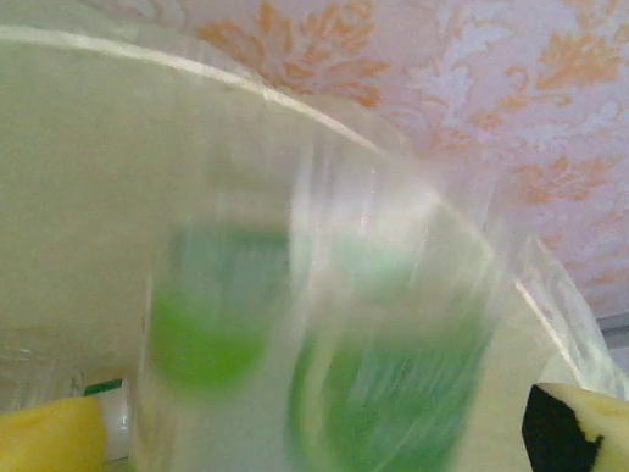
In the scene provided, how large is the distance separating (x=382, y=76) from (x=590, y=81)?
0.067 metres

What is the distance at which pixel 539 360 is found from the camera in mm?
140

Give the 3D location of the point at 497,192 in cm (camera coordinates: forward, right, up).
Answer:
(22.2, 8.5, 2.0)

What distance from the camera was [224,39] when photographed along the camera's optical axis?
0.411 feet

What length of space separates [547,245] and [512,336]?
0.183 metres

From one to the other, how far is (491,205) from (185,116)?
174mm

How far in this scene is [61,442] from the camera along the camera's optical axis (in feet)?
0.264

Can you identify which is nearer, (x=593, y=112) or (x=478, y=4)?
(x=478, y=4)

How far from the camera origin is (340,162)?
0.386 ft

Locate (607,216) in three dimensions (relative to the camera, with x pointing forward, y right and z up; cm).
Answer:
(26.0, 15.9, 1.1)

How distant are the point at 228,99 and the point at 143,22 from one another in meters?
0.038

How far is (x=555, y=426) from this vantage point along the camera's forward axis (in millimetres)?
83

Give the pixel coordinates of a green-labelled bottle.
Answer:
[324,390]

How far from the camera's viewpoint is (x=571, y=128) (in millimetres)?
176

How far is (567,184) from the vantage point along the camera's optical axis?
0.221 meters

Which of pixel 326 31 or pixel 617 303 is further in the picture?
pixel 617 303

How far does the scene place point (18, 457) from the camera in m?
0.069

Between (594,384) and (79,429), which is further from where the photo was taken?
(594,384)
